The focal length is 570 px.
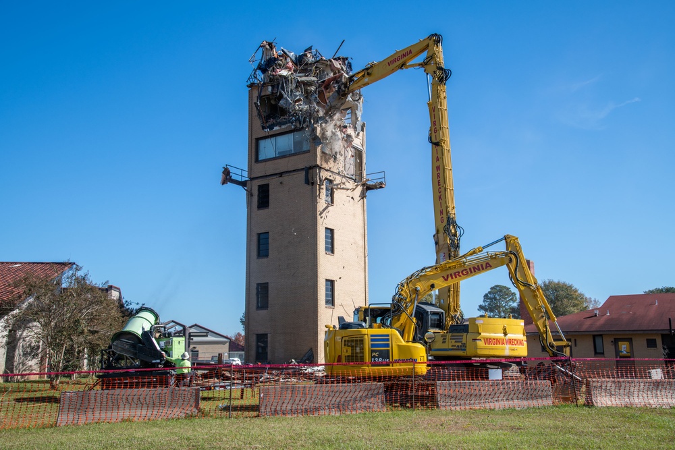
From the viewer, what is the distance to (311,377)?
2270 centimetres

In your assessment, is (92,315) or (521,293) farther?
(92,315)

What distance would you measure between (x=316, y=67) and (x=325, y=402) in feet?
75.6

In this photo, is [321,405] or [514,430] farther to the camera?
[321,405]

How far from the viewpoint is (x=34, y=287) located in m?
24.2

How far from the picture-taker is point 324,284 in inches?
1255

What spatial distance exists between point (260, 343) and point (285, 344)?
187 cm

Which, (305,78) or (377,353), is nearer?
(377,353)

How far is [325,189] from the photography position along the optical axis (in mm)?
32906

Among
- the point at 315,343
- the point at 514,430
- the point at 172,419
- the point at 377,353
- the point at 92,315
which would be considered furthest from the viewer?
the point at 315,343

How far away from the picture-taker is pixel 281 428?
38.0 ft

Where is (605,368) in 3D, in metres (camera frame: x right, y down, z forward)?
(13.91, 7.44, 29.44)

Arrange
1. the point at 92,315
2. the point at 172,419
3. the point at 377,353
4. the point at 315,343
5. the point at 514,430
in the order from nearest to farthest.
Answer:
the point at 514,430
the point at 172,419
the point at 377,353
the point at 92,315
the point at 315,343

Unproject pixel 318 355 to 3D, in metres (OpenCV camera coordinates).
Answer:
(-1.01, 7.06, 30.70)

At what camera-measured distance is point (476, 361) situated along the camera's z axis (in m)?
17.2

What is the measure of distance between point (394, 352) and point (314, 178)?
17364mm

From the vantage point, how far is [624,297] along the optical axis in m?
34.4

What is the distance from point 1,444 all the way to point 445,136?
1755cm

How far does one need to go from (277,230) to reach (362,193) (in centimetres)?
616

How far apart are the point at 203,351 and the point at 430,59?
5570 centimetres

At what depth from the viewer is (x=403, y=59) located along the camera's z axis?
26.0m

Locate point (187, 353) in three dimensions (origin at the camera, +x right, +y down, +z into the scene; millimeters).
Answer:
(-5383, 4618, 20391)

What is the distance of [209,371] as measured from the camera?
21547 mm
